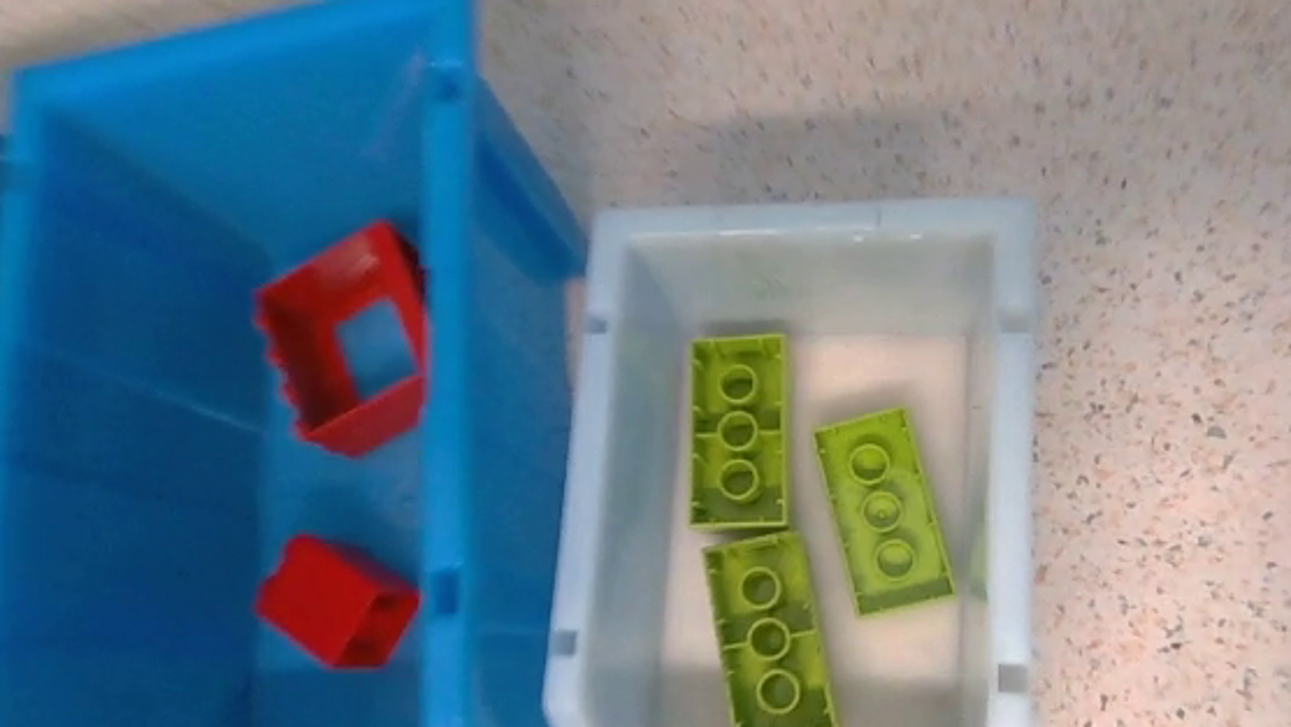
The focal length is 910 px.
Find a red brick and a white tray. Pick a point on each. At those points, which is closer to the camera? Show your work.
Red brick: pixel (335, 600), depth ≈ 30.5 cm
White tray: pixel (611, 514), depth ≈ 25.3 cm
Comparison: 25.3 < 30.5
Answer: white tray
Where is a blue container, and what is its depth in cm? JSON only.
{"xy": [147, 279], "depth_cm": 30.9}
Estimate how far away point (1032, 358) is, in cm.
22.8
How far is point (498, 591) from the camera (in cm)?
23.2
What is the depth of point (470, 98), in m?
0.24
